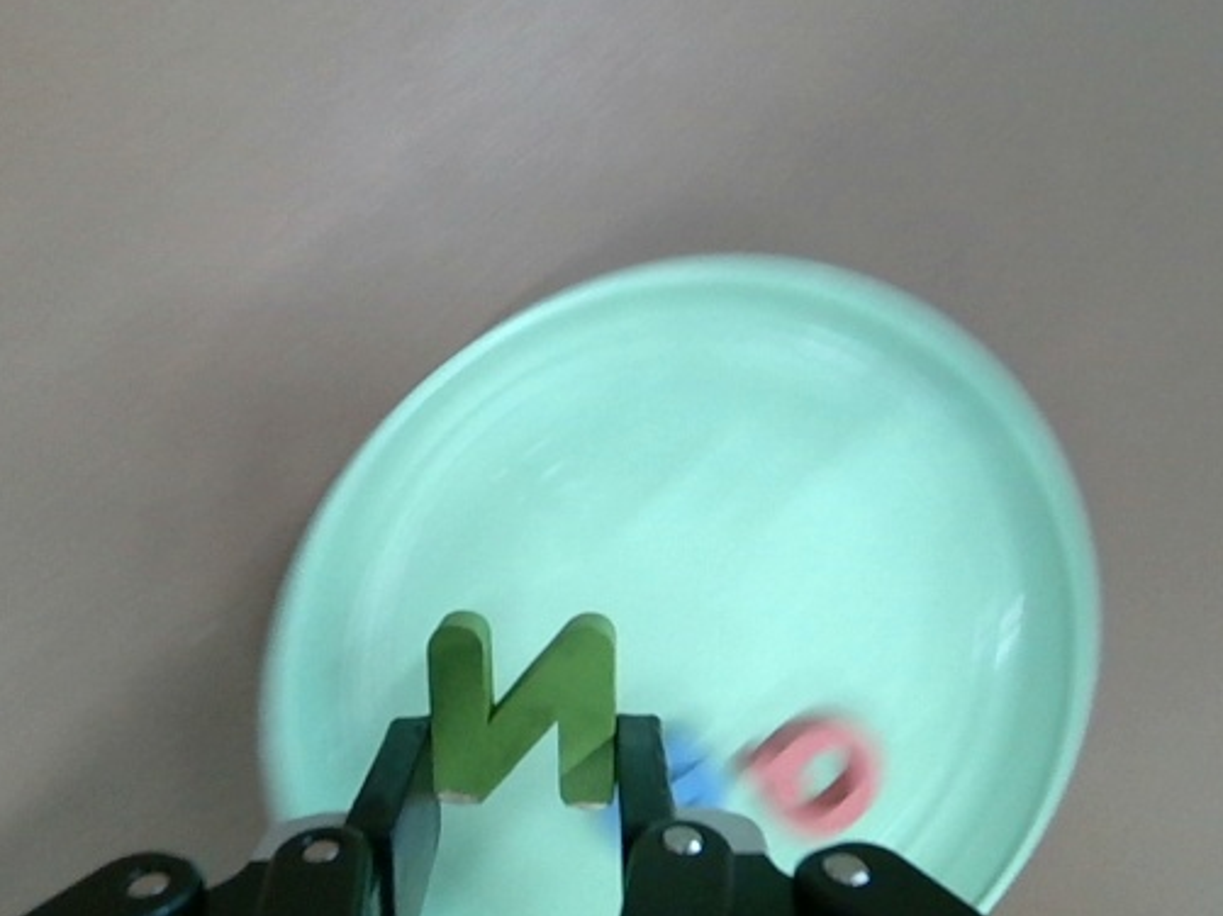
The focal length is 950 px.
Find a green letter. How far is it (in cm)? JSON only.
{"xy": [566, 688], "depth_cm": 15.6}
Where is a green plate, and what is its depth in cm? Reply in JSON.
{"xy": [761, 461], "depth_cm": 23.5}
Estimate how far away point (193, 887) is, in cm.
10.9
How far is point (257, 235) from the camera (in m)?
0.21
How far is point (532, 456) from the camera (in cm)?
22.4
